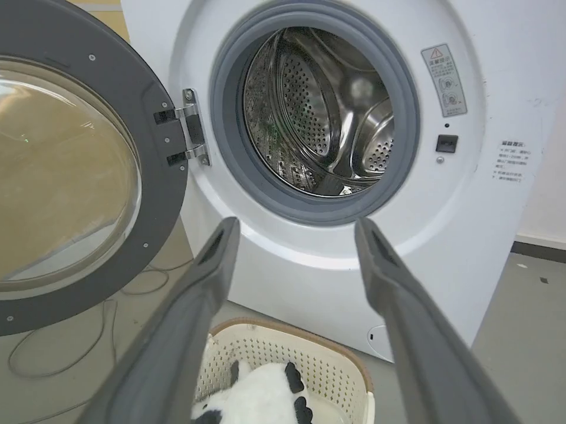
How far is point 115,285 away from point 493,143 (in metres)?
0.590

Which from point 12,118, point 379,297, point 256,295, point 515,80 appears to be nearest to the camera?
point 379,297

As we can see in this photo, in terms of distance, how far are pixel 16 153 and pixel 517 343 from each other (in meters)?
0.944

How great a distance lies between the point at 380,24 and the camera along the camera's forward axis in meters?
0.319

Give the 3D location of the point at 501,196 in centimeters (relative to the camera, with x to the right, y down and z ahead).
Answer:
(25.8, -1.8, 32.7)

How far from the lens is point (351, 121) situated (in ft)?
2.494

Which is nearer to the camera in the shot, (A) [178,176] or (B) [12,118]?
(B) [12,118]

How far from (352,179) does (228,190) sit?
0.412 metres

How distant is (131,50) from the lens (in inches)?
16.03

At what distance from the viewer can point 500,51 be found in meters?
0.266

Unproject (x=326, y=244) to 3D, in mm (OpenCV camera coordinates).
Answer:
(79, 59, 516)

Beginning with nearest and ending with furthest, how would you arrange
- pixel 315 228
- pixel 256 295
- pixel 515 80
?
pixel 515 80, pixel 315 228, pixel 256 295

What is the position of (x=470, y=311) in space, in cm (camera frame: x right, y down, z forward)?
(28.7, 15.3, 42.6)

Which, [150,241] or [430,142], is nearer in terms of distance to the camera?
[430,142]

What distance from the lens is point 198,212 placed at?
0.619m

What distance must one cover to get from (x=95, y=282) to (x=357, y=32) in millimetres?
531

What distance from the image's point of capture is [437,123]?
341mm

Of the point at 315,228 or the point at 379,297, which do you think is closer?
the point at 379,297

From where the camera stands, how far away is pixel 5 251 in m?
0.357

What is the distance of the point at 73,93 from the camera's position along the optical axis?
14.42 inches

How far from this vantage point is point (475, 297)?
410 mm

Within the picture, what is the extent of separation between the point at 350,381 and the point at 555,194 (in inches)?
28.19

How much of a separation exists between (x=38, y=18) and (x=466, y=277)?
2.114 feet
